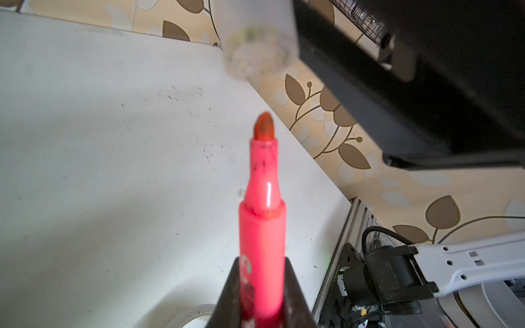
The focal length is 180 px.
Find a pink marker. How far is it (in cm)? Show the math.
Pixel: (263, 206)
Edge pixels: (239, 220), (285, 220)
Size in pixels = 285 - 239 = 46 px
True size ≈ 1.5 cm
Depth = focal length · true size / size in pixels = 180 · 1.5 / 46 = 5.9 cm
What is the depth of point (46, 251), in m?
0.192
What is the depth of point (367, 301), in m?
0.319
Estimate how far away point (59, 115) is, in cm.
27.0
